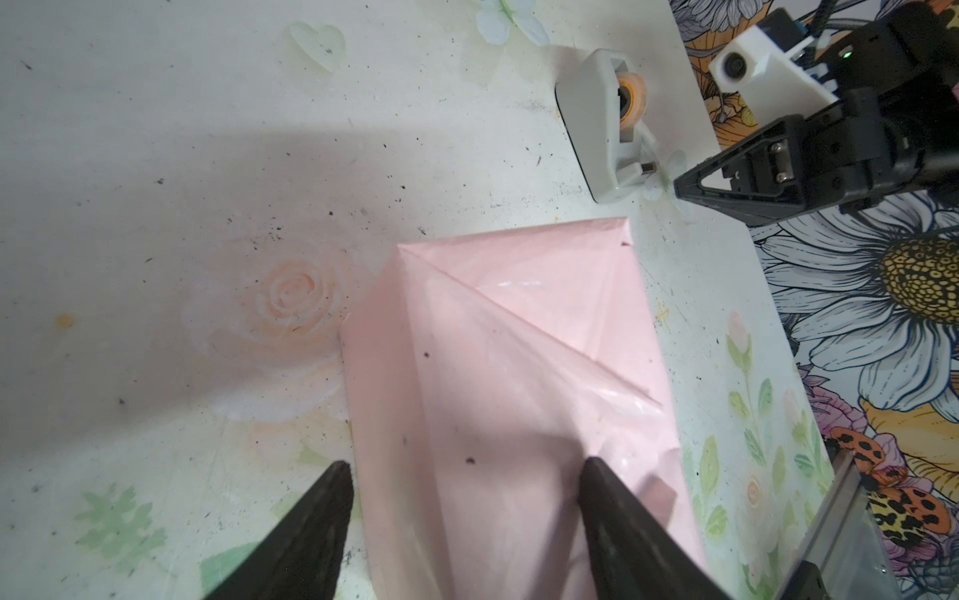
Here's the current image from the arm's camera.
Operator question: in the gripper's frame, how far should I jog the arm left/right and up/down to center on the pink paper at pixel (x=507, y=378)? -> right 0.4in and up 1.2in
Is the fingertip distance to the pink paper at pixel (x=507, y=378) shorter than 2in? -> yes
